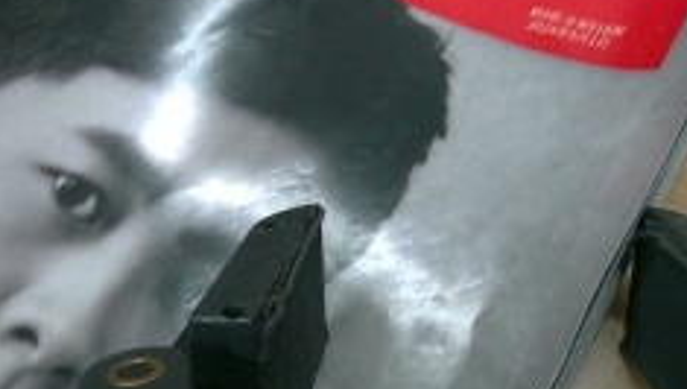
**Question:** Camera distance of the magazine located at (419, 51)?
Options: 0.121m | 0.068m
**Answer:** 0.121m

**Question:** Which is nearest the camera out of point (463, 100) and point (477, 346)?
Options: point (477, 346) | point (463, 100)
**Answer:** point (477, 346)

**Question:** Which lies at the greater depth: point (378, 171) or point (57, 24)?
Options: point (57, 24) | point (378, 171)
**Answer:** point (57, 24)

